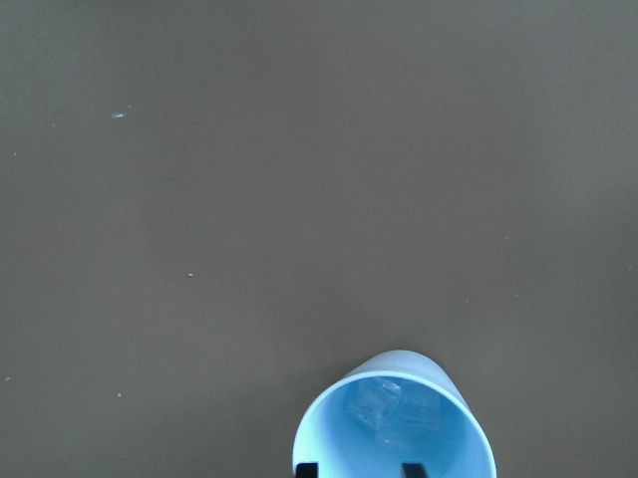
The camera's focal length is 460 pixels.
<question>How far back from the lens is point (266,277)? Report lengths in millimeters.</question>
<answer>Around 276 millimeters.</answer>
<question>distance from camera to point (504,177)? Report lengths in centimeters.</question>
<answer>Around 24.4 centimeters.</answer>
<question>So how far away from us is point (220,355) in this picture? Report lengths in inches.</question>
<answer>Around 11.1 inches.</answer>
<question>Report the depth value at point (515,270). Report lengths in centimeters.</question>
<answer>Around 24.2 centimeters.</answer>
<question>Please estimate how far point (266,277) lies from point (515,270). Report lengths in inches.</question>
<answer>Around 5.5 inches.</answer>
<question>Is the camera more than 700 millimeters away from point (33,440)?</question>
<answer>No.</answer>
